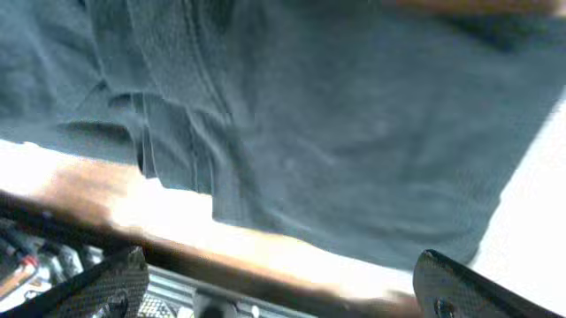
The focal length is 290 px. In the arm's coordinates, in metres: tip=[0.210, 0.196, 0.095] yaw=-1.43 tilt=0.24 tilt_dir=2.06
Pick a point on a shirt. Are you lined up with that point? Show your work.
Shirt: at (336, 124)
Going straight down, the gripper lands at: (320, 130)
Offset right in the picture ≈ 0.011 m
Offset up in the picture ≈ 0.004 m
Picture right, in the arm's axes = (cos(yaw), sin(yaw)) = (cos(-1.43), sin(-1.43)) = (0.140, -0.990)
Picture up, in the arm's axes = (-sin(yaw), cos(yaw)) = (0.990, 0.140)
Move = offset right × picture right + offset up × picture up = 0.011 × (0.140, -0.990) + 0.004 × (0.990, 0.140) = (0.005, -0.010) m
Goal = tip + move = (0.210, 0.196) + (0.005, -0.010) = (0.215, 0.186) m
Length of the move = √(0.005² + (-0.010)²) = 0.011 m
Lined up (within 0.02 m)? 0.011 < 0.02, so yes
